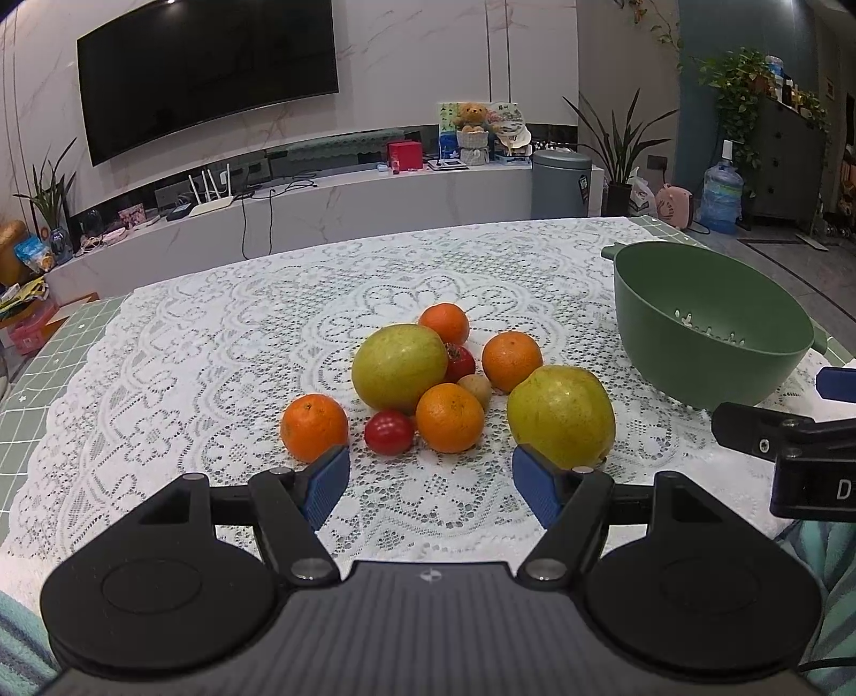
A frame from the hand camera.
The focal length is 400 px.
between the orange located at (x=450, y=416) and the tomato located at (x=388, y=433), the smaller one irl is the tomato.
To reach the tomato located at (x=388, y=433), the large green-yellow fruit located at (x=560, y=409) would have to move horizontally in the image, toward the left.
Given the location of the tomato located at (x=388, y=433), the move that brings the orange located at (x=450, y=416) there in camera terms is 40 mm left, 13 mm down and 8 mm forward.
